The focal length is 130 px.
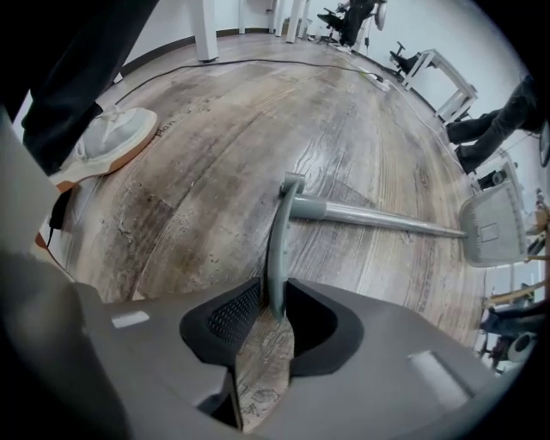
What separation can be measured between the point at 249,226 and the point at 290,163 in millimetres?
85

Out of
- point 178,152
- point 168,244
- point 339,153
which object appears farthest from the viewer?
point 339,153

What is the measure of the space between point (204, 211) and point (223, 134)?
0.107 m

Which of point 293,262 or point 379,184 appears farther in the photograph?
point 379,184

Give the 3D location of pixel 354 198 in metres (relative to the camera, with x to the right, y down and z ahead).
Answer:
(0.097, -0.021, 0.139)

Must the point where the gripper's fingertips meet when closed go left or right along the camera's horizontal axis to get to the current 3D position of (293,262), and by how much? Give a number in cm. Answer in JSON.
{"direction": "right", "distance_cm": 2.5}

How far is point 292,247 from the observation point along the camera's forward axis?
11.5 centimetres

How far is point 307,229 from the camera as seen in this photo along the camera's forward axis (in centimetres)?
12.1

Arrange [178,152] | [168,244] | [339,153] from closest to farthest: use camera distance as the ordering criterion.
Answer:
[168,244]
[178,152]
[339,153]

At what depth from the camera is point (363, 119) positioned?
20.0cm

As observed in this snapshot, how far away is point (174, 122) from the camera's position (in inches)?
5.92

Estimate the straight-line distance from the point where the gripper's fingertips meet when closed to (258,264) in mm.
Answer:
13

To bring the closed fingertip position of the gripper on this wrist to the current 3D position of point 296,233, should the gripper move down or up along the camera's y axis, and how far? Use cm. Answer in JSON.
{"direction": "up", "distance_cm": 3.7}

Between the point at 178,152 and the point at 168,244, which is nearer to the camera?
the point at 168,244

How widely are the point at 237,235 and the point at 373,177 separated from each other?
0.634 ft

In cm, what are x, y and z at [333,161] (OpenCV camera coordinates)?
(7.7, -7.1, 15.2)

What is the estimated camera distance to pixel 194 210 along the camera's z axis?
0.117m

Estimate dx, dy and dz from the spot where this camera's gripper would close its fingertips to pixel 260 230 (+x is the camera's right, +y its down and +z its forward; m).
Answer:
(-0.004, -0.040, 0.012)

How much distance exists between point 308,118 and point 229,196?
17.6 cm

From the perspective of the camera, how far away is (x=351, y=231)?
12.5cm

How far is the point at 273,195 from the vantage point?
0.424ft

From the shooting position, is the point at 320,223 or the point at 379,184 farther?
the point at 379,184

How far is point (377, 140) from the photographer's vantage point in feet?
0.604

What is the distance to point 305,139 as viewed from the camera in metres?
0.157

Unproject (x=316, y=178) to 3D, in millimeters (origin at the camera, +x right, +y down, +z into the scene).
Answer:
(50, -43, 141)

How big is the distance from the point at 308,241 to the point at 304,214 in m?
0.025

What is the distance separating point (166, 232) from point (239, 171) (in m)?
0.099
